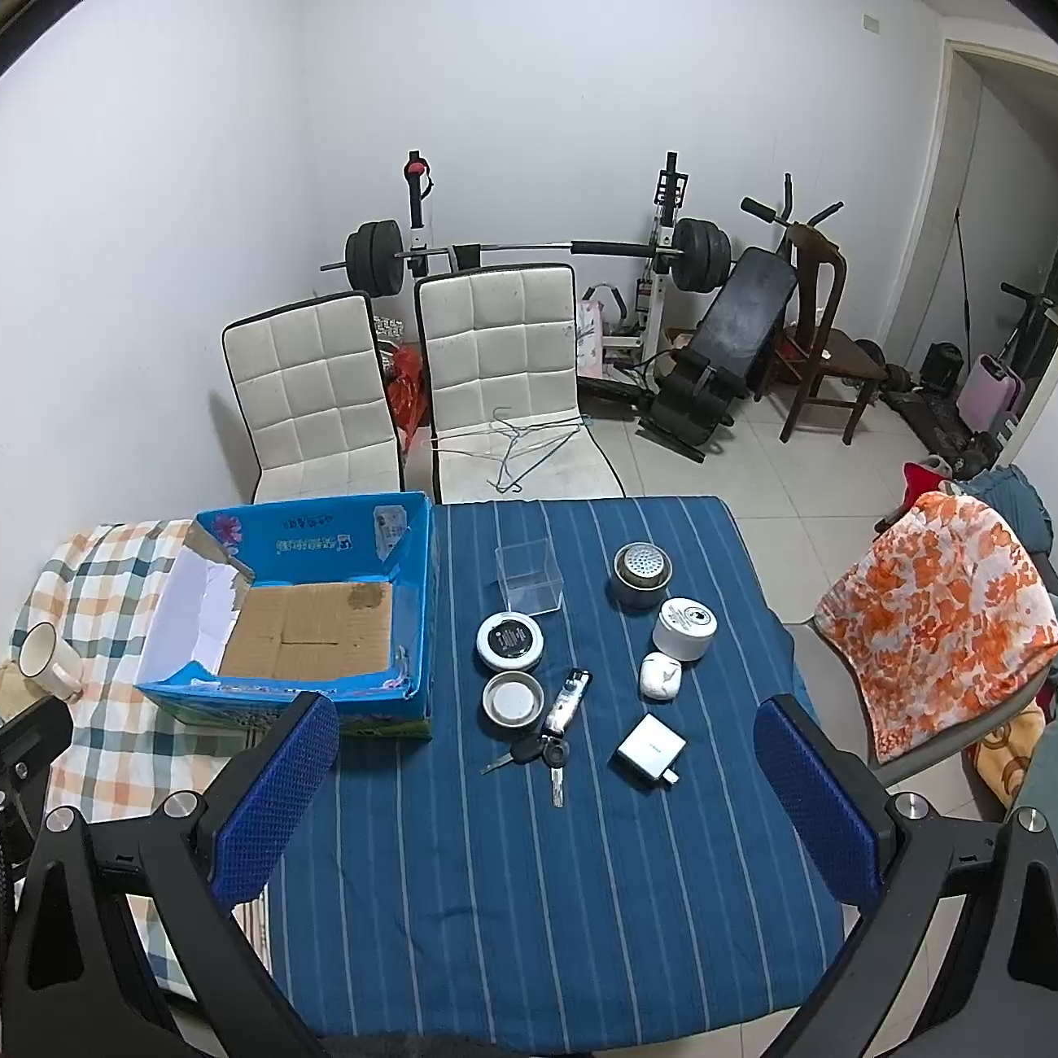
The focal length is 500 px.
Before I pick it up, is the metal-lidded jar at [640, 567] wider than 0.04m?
Yes.

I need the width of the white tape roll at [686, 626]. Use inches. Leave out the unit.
2.5

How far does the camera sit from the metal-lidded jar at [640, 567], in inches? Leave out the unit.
22.4

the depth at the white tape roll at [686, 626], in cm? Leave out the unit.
52.1

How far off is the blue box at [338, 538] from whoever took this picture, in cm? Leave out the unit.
57.1

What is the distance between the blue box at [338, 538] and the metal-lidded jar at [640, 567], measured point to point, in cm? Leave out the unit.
36.1

